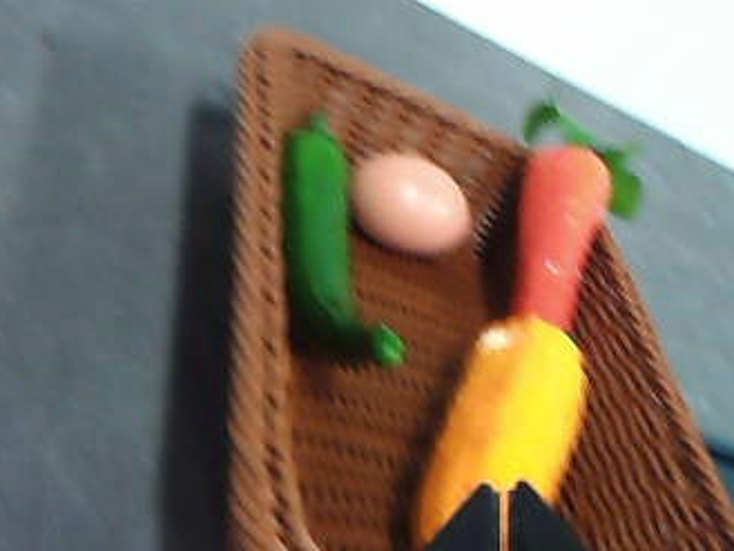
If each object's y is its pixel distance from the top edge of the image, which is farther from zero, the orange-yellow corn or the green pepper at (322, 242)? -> The orange-yellow corn
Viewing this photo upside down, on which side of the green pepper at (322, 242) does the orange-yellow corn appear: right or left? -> Left
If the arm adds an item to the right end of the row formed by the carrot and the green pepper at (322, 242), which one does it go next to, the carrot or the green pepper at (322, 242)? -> The carrot
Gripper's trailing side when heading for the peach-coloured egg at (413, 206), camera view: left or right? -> Right
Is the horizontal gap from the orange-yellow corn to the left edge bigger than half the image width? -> Yes
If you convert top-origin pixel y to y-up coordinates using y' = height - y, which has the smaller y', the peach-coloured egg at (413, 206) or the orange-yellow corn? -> The orange-yellow corn
